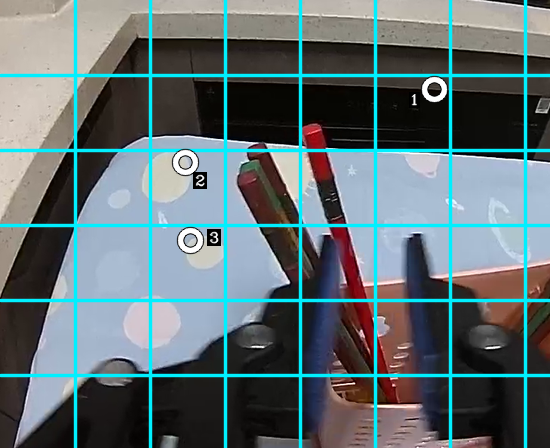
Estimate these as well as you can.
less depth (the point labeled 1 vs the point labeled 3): point labeled 3
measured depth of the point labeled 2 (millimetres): 445
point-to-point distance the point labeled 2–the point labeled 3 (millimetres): 86
